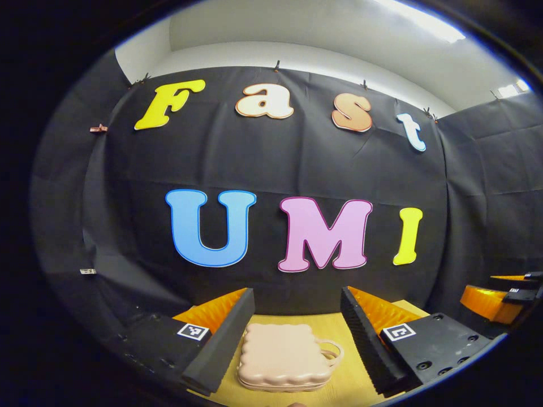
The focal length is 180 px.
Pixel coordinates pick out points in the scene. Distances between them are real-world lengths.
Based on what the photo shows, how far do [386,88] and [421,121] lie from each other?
0.344 metres

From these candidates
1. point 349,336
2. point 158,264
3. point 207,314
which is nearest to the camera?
point 207,314

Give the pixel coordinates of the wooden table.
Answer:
(344, 384)

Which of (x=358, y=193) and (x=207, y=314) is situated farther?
(x=358, y=193)

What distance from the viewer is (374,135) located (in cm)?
68.1

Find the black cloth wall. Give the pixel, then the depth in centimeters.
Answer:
[299,169], 62.8 centimeters

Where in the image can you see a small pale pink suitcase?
[283,356]

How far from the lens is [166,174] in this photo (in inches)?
22.98

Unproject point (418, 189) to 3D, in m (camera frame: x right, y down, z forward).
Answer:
(0.706, -0.087, 0.673)

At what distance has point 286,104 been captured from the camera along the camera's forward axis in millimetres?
657

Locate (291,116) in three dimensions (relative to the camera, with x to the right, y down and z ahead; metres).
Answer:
(0.065, -0.395, 0.650)

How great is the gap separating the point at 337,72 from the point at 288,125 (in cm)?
64.5

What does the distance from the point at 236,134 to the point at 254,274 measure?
0.580 meters

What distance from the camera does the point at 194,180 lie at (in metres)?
0.597

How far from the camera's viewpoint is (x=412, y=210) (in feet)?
2.153

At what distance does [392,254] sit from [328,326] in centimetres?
46.4

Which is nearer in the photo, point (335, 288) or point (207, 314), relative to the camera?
point (207, 314)

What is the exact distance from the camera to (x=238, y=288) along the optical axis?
2.105 feet

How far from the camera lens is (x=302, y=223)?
614 mm

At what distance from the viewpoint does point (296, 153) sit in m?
0.637
